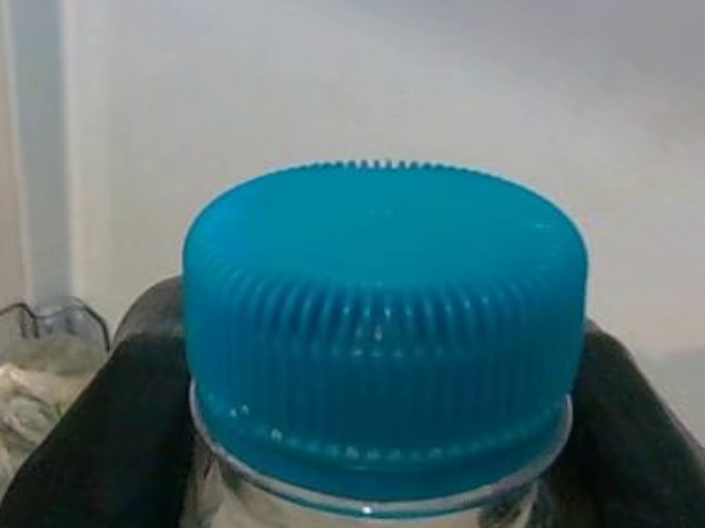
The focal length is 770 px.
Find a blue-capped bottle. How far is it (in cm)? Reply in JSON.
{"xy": [383, 313], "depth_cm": 5.6}
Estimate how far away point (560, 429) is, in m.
0.065
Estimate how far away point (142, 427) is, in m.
0.065
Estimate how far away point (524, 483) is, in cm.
6.4
